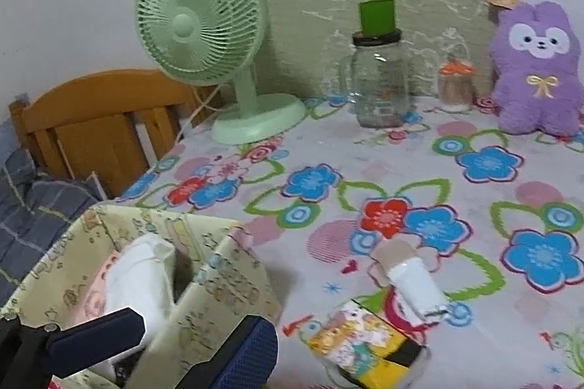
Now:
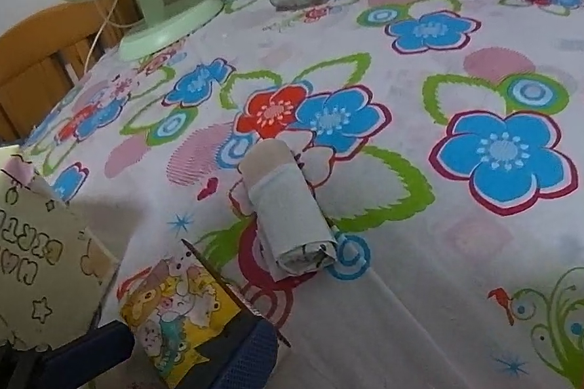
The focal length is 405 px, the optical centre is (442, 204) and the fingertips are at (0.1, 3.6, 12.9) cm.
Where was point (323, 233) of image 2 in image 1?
[444, 300]
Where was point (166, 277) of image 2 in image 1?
[344, 321]
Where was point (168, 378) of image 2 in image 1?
[361, 379]
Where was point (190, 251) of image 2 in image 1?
[360, 306]
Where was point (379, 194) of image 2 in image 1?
[471, 279]
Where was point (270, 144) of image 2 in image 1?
[395, 242]
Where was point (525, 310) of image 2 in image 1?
[559, 343]
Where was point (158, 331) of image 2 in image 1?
[351, 351]
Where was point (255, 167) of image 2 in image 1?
[388, 257]
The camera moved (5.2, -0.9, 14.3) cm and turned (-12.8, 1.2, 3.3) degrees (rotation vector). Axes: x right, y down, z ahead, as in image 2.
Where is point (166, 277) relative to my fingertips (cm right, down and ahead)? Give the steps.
Same point in image 1: (344, 321)
Lens distortion: too large to triangulate
Depth ≈ 14.8 cm
Right of the camera ≈ -12.4 cm
Down from the camera ≈ 3.3 cm
From the fingertips = (right, down, depth) - fingertips = (-12.4, 3.3, 14.8) - (0.1, 3.6, 12.9) = (-12.5, -0.3, 1.9) cm
If I closed now, would that point be between the fingertips? no
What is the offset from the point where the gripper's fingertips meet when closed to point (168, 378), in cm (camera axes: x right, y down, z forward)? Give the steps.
Same point in image 1: (361, 379)
Lens distortion: too large to triangulate
Depth ≈ 12.0 cm
Right of the camera ≈ -10.7 cm
Down from the camera ≈ 6.8 cm
From the fingertips = (right, down, depth) - fingertips = (-10.7, 6.8, 12.0) - (0.1, 3.6, 12.9) = (-10.8, 3.2, -0.9) cm
If I closed now, would that point be between the fingertips? no
